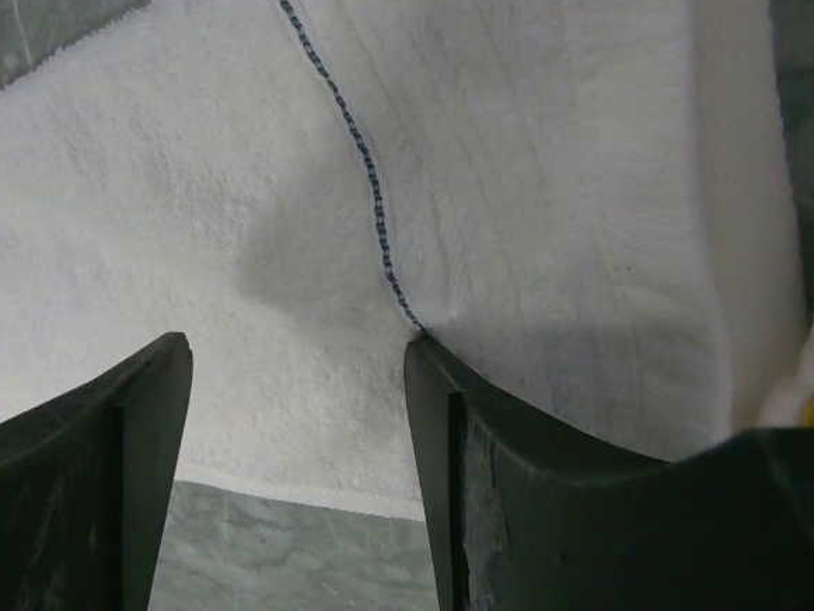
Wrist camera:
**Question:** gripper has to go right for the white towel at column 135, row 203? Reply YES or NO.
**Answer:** NO

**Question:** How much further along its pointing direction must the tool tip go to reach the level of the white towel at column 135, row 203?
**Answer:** 0.058 m from the fingertips.

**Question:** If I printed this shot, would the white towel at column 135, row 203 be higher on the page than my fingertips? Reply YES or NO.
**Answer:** YES.

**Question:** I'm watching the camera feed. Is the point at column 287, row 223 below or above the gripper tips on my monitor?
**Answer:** The point at column 287, row 223 appears above the gripper tips in the camera image.

